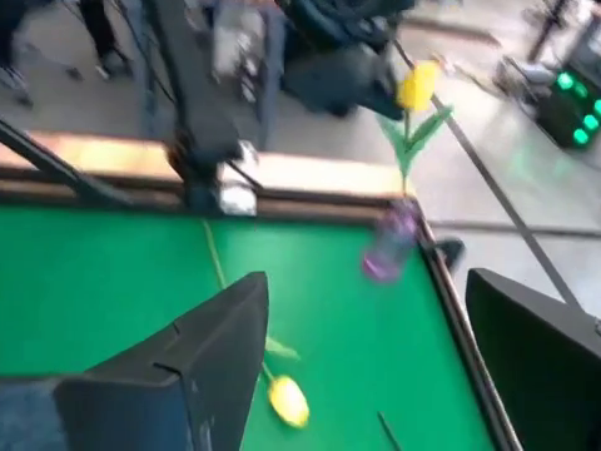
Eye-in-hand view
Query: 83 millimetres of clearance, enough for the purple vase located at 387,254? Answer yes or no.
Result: yes
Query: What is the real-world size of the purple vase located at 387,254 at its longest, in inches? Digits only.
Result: 5.3
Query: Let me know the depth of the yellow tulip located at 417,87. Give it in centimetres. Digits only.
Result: 40.7
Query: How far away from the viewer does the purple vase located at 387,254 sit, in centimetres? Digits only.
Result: 59.4
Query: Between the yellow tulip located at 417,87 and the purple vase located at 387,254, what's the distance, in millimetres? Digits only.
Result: 262
